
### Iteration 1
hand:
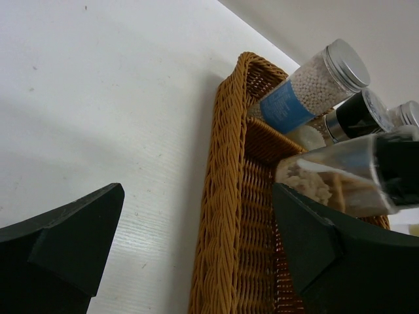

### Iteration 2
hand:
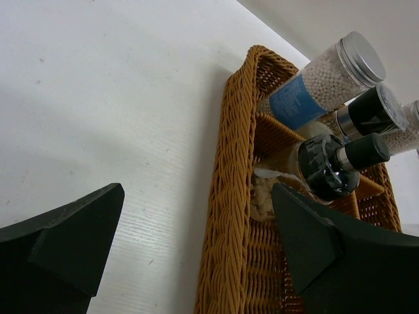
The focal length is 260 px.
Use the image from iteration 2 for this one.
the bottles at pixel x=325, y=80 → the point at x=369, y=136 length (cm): 8.9
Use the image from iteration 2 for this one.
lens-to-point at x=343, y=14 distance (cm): 50.1
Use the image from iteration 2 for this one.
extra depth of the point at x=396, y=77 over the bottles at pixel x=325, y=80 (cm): 34.6
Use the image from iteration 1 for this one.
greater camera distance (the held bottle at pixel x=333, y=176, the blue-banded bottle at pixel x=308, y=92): blue-banded bottle
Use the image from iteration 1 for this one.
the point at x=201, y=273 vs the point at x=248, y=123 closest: point at x=201, y=273
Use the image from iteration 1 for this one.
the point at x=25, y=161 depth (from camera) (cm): 20.1
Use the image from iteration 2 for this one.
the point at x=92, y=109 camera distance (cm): 23.9
